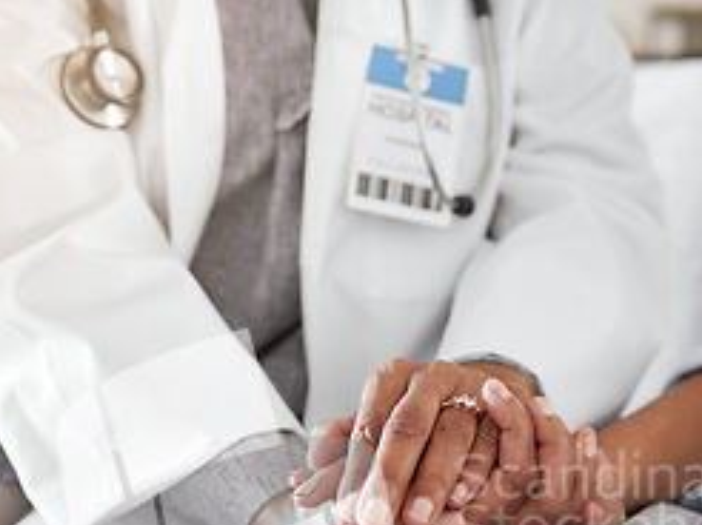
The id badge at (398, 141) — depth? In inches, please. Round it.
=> The range from the camera to the id badge at (398, 141) is 38 in.
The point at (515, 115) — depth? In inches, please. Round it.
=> The range from the camera to the point at (515, 115) is 40 in.
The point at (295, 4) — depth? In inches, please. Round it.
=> The range from the camera to the point at (295, 4) is 38 in.
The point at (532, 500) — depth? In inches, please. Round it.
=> The range from the camera to the point at (532, 500) is 31 in.
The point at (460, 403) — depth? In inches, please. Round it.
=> The range from the camera to the point at (460, 403) is 31 in.
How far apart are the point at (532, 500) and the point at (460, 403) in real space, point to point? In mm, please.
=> Going straight from the point at (532, 500) to the point at (460, 403) covers 63 mm.
